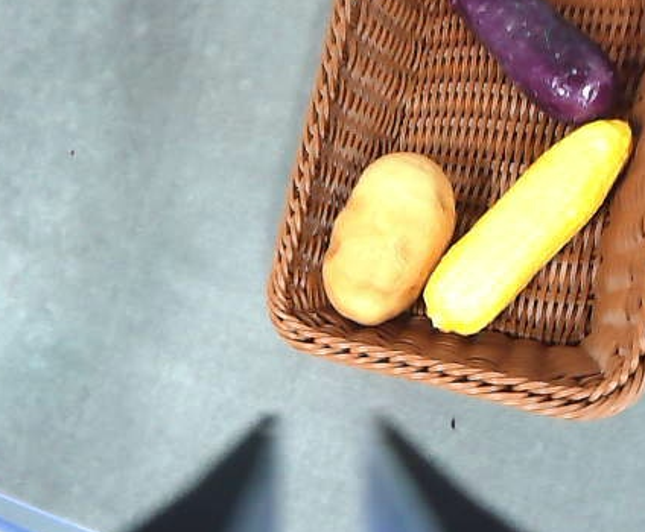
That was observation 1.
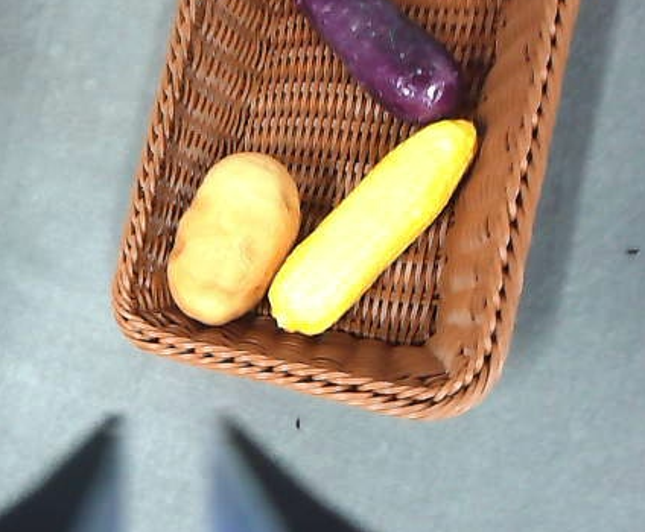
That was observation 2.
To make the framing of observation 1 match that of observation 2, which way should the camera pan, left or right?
right

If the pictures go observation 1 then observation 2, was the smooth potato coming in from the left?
no

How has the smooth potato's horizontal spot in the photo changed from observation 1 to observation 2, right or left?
left

